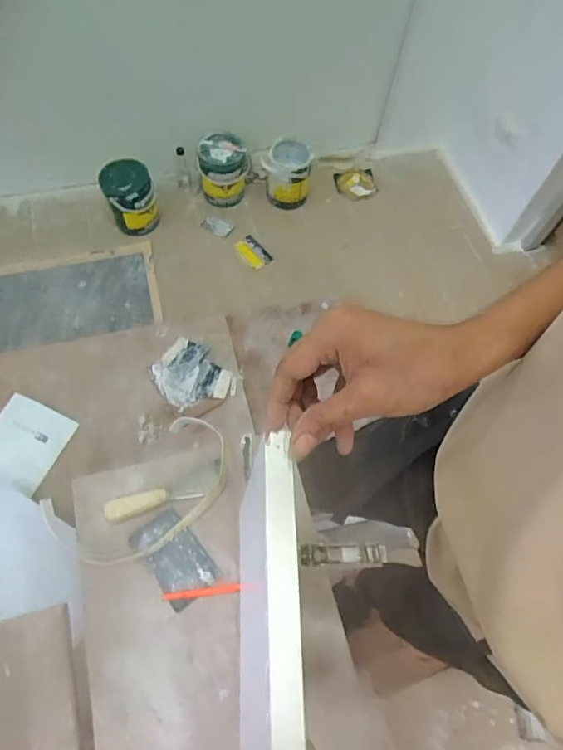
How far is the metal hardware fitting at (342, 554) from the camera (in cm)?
34.9
